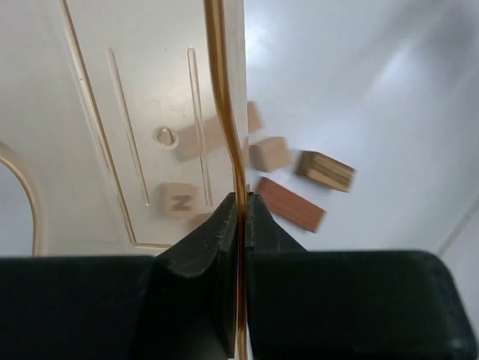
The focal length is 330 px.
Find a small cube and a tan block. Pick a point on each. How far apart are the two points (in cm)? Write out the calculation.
Small cube: pixel (270, 153), depth ≈ 33.8 cm
Tan block: pixel (178, 195), depth ≈ 30.0 cm
Difference in the image plane ≈ 9.3 cm
Depth difference = 33.8 - 30.0 = 3.8 cm
Straight-line distance = √(difference in the image plane² + depth difference²) = √(9.3² + 3.8²) = 10.0 cm
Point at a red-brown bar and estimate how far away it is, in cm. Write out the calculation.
Location: (283, 202)
Edges: (282, 216), (295, 194)
Size in the image = √((295 - 282)² + (216 - 194)²) = 26 px
Actual size ≈ 2.9 cm
Distance from the camera = focal length × actual size / size in the image = 330 × 2.9 / 26 = 36.8 cm
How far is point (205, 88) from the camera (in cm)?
32.4
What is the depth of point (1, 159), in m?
0.267
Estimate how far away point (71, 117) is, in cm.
28.4
